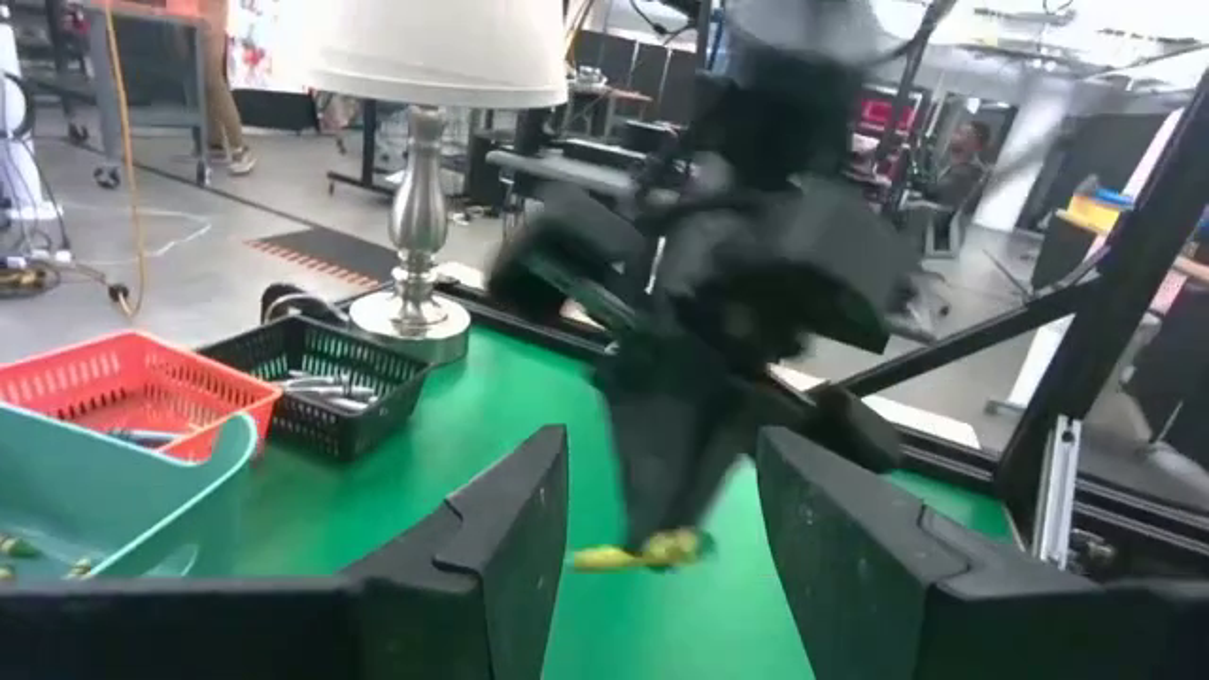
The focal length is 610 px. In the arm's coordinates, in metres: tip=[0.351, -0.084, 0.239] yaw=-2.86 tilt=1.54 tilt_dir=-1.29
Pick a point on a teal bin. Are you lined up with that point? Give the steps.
Teal bin: at (127, 509)
Where the gripper would land if lowered straight down: below the picture
Offset right in the picture ~ -0.236 m
Offset up in the picture ~ 0.182 m
Picture right, in the arm's axes = (cos(yaw), sin(yaw)) = (cos(-2.86), sin(-2.86)) = (-0.961, -0.278)
Picture up, in the arm's axes = (-sin(yaw), cos(yaw)) = (0.278, -0.961)
Move = offset right * picture right + offset up * picture up = -0.236 * (-0.961, -0.278) + 0.182 * (0.278, -0.961) = (0.277, -0.109) m
Goal = tip + move = (0.351, -0.084) + (0.277, -0.109) = (0.628, -0.193) m
Distance to move = sqrt(0.277**2 + (-0.109)**2) = 0.298 m
Lined up (within 0.02 m)? 0.298 >= 0.02, so no
